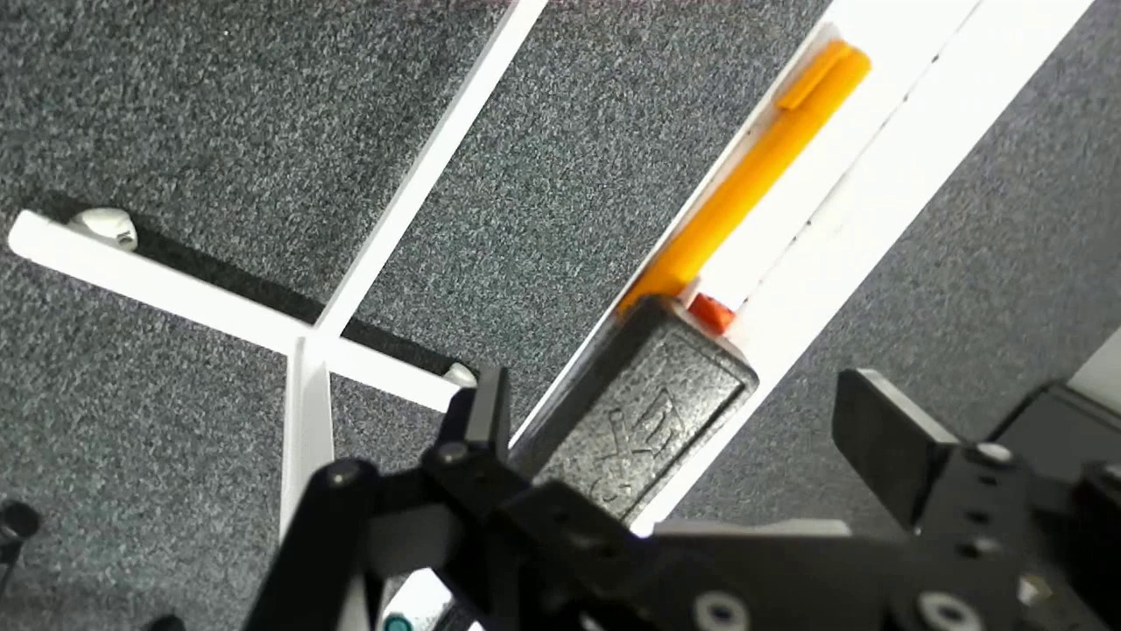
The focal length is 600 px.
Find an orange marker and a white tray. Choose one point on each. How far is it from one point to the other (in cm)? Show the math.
Orange marker: at (753, 176), depth ≈ 23.9 cm
White tray: at (863, 220), depth ≈ 26.6 cm
Difference across the image ≈ 5.9 cm
Depth difference = 26.6 - 23.9 = 2.7 cm
Straight-line distance = sqrt(difference across the image^2 + depth difference^2) = sqrt(5.9^2 + 2.7^2) = 6.5 cm
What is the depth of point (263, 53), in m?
0.825
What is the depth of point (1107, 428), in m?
1.834
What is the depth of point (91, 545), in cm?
106.4
